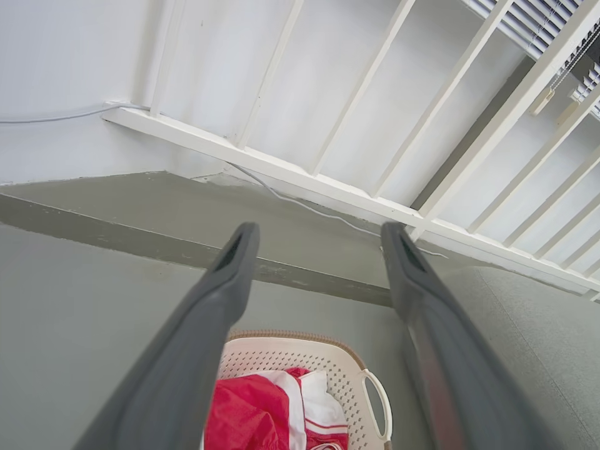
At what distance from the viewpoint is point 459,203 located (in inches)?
44.95

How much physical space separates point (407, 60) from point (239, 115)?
520 mm

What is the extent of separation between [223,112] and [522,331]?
87.1 centimetres

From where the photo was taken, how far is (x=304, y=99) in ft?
2.970

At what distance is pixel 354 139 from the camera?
0.997 m

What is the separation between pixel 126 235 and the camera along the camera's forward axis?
2.176 feet

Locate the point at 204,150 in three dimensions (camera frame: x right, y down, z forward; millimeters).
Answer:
(-220, -175, 706)

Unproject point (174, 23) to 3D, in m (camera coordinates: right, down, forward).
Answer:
(-0.235, -0.378, 0.554)

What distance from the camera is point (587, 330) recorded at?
56.1cm

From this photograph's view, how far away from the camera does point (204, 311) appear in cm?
7.3

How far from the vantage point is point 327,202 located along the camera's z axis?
1.101 m

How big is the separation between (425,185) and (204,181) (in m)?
0.798

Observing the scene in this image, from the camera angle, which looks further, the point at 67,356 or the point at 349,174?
the point at 349,174

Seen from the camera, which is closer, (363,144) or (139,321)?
(139,321)

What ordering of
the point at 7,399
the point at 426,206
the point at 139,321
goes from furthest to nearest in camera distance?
the point at 426,206
the point at 139,321
the point at 7,399

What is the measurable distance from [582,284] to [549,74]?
3.355 feet

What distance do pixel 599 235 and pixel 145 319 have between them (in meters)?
1.521

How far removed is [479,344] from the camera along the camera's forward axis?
0.064 metres

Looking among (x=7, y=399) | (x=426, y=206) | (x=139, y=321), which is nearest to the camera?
(x=7, y=399)

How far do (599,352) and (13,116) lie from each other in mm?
1115

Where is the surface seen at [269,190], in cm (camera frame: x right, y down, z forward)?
(-10.3, -11.7, 102.8)

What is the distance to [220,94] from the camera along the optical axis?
81.2cm

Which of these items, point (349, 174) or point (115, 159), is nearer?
point (115, 159)
